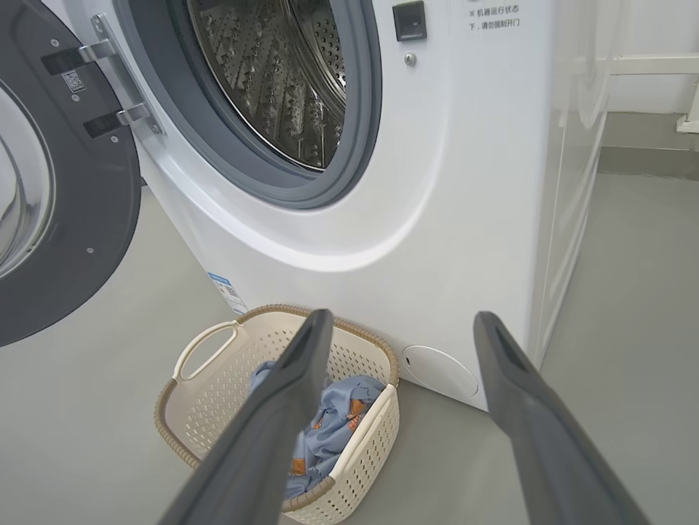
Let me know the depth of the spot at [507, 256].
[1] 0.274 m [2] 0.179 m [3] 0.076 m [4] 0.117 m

[1] 0.274 m

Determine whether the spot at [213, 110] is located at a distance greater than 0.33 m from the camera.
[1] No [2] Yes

[2] Yes

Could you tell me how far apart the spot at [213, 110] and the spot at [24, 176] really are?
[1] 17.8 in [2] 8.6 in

[2] 8.6 in

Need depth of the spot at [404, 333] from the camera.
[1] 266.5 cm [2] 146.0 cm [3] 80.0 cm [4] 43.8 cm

[4] 43.8 cm

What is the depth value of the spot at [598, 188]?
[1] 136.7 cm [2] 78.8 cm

[2] 78.8 cm

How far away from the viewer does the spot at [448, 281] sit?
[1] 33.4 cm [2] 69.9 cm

[1] 33.4 cm

